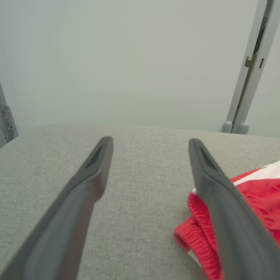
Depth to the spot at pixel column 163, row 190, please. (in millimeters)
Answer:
Around 268 mm.
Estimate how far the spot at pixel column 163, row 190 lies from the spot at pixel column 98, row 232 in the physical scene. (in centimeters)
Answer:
Around 10.1 cm.
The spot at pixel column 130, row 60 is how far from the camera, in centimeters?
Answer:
Maybe 70.8 cm.
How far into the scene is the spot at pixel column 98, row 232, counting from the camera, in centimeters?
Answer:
The spot at pixel column 98, row 232 sits about 21.7 cm away.
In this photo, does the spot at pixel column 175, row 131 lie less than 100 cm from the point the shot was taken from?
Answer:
yes
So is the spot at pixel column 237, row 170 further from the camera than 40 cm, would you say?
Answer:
no
